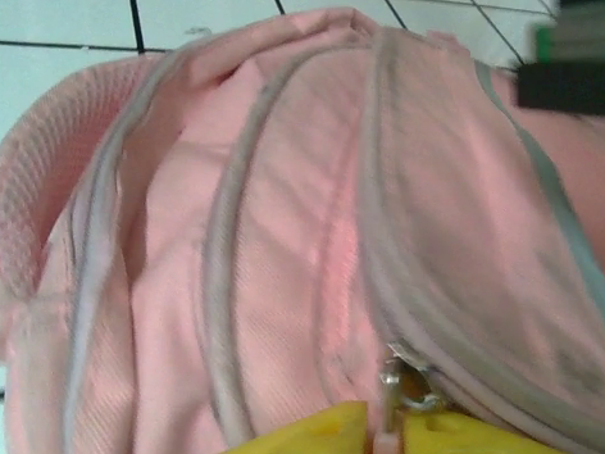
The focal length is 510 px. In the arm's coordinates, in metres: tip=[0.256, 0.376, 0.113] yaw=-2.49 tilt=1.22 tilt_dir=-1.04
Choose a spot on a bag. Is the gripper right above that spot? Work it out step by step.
Bag: pixel (291, 246)
Going straight down, the gripper lands at: (378, 425)
Gap right in the picture ≈ -0.019 m
Gap up in the picture ≈ 0.047 m
Picture right, in the arm's axes = (cos(yaw), sin(yaw)) = (cos(-2.49), sin(-2.49)) = (-0.795, -0.606)
Picture up, in the arm's axes = (-sin(yaw), cos(yaw)) = (0.606, -0.795)
Move = gap right · picture right + gap up · picture up = -0.019 · (-0.795, -0.606) + 0.047 · (0.606, -0.795) = (0.044, -0.026) m
Goal = tip + move = (0.256, 0.376) + (0.044, -0.026) = (0.300, 0.350) m
Distance to move = √(0.044² + (-0.026)²) = 0.051 m
Lined up (within 0.02 m)? 0.051 ≥ 0.02, so no
